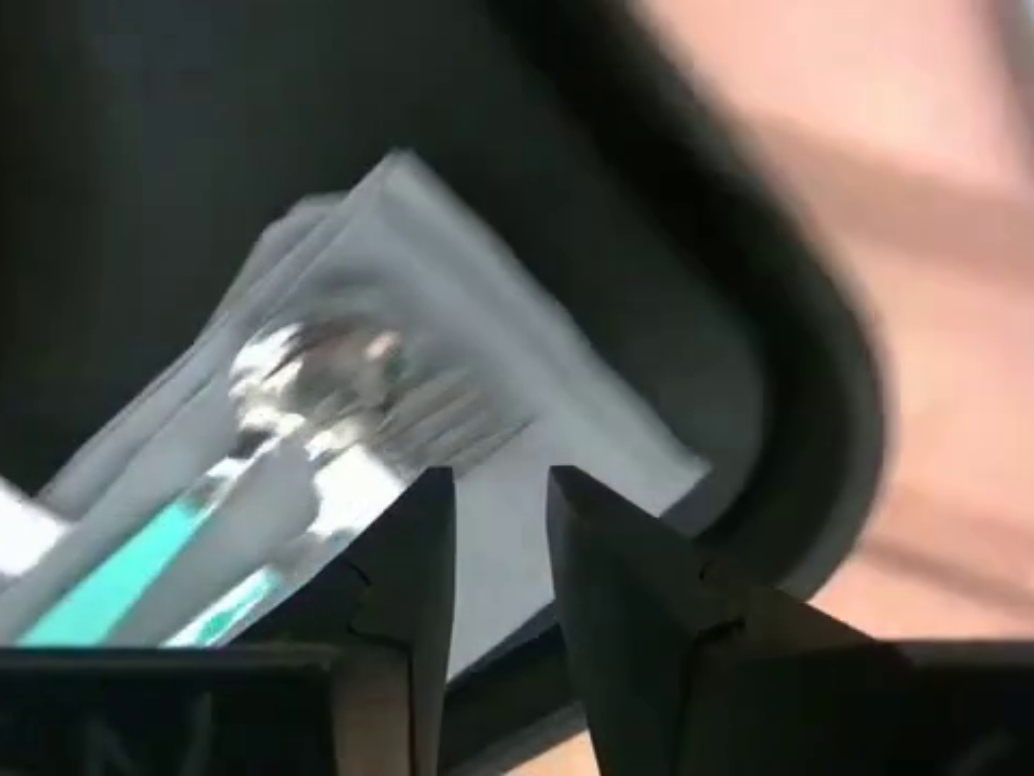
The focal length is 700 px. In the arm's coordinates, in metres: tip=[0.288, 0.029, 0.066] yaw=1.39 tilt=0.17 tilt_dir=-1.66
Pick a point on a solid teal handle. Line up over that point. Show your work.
Solid teal handle: at (76, 624)
Going straight down, the gripper lands at: (537, 359)
Error right in the picture ≈ -0.141 m
Error up in the picture ≈ -0.096 m
Picture right, in the arm's axes = (cos(yaw), sin(yaw)) = (cos(1.39), sin(1.39)) = (0.180, 0.984)
Picture up, in the arm's axes = (-sin(yaw), cos(yaw)) = (-0.984, 0.180)
Move = error right × picture right + error up × picture up = -0.141 × (0.180, 0.984) + (-0.096) × (-0.984, 0.180) = (0.069, -0.156) m
Target = tip + move = (0.288, 0.029) + (0.069, -0.156) = (0.357, -0.127) m
Length of the move = √(0.069² + (-0.156)²) = 0.171 m
Lined up before the move (within 0.02 m)? 0.171 ≥ 0.02, so no
